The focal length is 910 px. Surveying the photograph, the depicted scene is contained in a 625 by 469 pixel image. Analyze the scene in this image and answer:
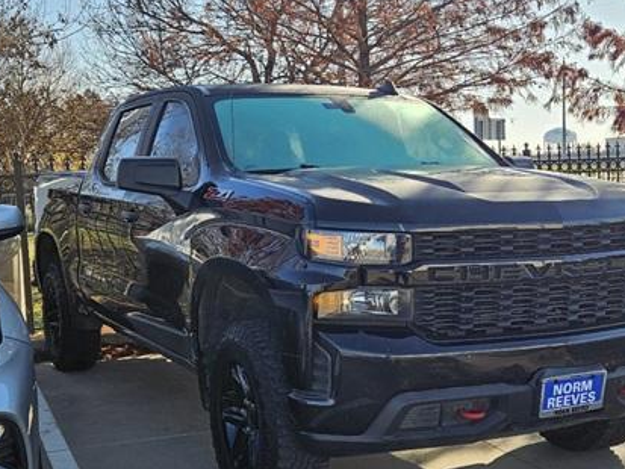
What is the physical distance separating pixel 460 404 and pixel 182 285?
1648 millimetres

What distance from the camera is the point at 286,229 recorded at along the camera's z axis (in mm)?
3623

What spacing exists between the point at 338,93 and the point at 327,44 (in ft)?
21.5

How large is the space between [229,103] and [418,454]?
2099mm

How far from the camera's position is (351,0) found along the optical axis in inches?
434

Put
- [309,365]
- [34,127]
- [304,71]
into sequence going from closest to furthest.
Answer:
[309,365] → [304,71] → [34,127]

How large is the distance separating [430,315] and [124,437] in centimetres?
257

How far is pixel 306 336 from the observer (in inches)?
135

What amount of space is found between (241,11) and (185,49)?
5.37 ft

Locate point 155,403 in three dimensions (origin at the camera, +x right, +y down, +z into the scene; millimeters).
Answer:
(-1046, 1125, 6086)

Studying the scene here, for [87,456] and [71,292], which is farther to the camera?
[71,292]

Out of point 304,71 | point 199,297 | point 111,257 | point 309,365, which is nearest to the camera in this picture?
point 309,365

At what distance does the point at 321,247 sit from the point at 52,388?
3.76 meters

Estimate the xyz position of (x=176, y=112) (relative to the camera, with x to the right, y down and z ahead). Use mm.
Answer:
(-748, -670, 5117)

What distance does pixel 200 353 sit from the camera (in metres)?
4.30

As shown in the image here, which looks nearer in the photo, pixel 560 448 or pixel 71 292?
pixel 560 448

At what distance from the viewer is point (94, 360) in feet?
23.1

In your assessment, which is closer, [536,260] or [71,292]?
[536,260]

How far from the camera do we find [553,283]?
3.61m

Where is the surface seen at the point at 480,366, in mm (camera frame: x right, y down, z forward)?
(636, 501, 3399)

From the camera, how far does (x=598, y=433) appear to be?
15.0 feet

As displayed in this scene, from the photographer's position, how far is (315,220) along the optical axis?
11.5ft

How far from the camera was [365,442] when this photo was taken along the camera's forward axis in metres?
3.39
